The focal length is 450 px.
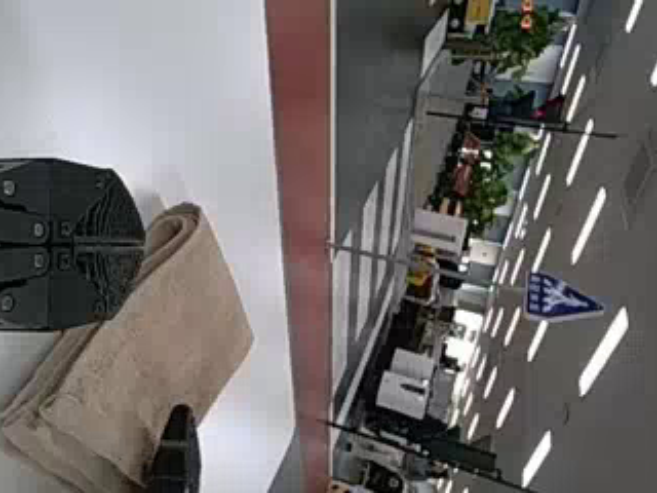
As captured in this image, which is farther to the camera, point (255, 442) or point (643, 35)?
point (643, 35)

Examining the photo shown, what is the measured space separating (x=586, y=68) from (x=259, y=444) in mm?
11157

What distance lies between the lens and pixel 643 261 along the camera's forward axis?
452.8 cm

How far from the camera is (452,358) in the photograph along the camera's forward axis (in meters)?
11.039

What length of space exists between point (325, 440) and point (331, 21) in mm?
4640

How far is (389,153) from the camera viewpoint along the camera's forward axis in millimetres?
5468

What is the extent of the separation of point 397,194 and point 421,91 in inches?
60.50

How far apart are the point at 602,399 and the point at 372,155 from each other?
3.397m

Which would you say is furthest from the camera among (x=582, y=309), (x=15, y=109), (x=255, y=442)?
(x=582, y=309)

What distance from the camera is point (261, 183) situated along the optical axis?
52.3cm

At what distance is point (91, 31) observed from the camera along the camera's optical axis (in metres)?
0.261

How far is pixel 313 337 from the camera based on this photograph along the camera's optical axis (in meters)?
4.023

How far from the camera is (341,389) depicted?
5.681 meters

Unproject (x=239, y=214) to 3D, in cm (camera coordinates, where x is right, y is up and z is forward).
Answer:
(-10.1, 3.6, 49.3)

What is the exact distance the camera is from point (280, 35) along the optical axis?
2.284 m

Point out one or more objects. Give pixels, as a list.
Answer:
- towel (165, 360)

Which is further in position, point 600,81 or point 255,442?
point 600,81

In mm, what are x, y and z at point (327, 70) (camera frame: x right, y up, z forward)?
(-11, 1193, 3020)
